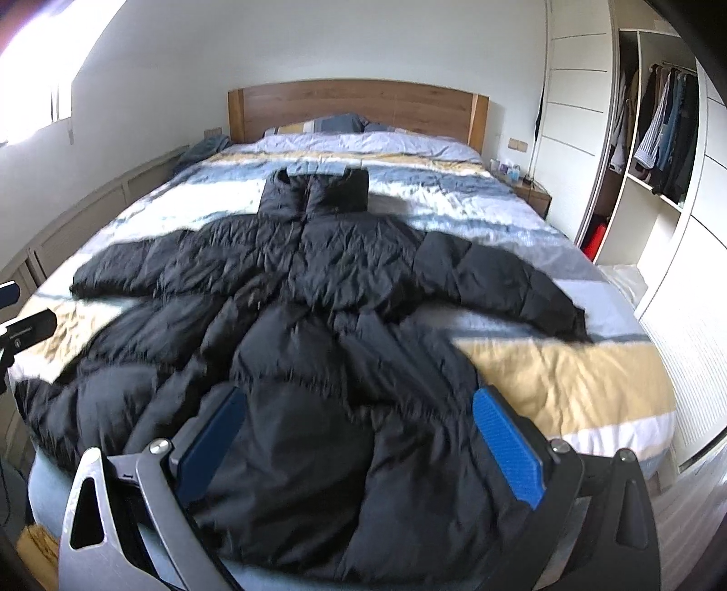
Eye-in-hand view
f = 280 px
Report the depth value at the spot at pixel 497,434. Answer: 86mm
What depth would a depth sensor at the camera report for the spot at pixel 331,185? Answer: 635mm
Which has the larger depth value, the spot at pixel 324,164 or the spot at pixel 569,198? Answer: The spot at pixel 569,198
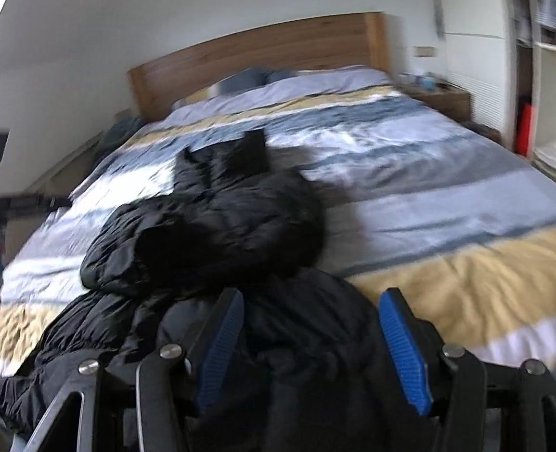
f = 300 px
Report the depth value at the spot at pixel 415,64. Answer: 1803mm
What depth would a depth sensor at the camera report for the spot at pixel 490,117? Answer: 1414mm
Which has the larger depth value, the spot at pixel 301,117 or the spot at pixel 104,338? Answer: The spot at pixel 301,117
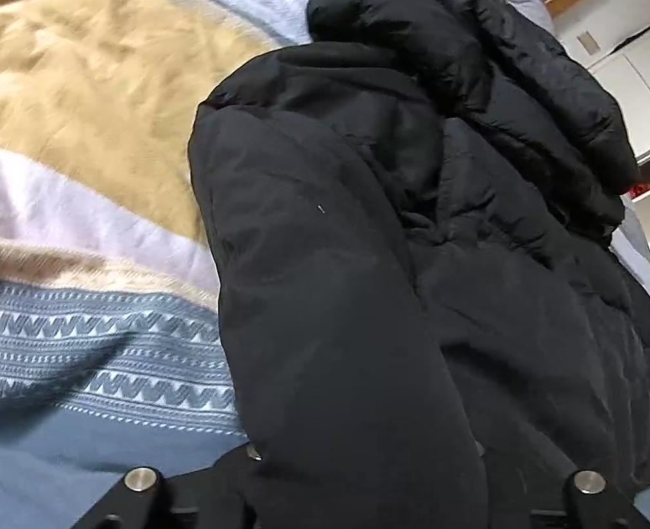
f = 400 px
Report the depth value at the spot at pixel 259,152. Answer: 137mm
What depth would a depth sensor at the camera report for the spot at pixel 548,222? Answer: 252mm
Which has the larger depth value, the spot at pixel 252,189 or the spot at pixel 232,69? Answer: The spot at pixel 232,69
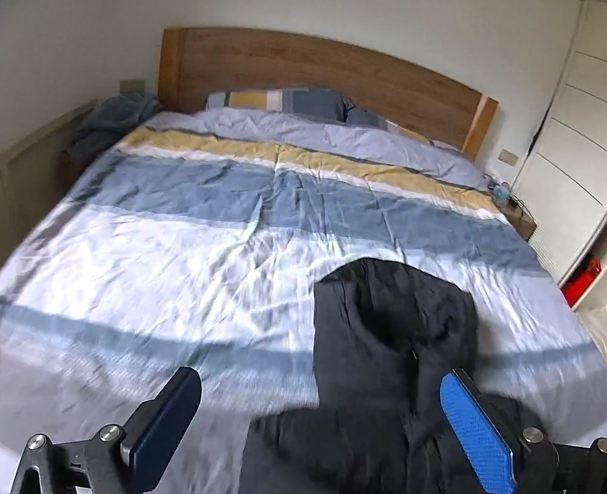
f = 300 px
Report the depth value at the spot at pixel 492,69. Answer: 1293mm
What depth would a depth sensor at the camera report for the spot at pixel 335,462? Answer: 279mm
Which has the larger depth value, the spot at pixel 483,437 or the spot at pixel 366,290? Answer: The spot at pixel 366,290
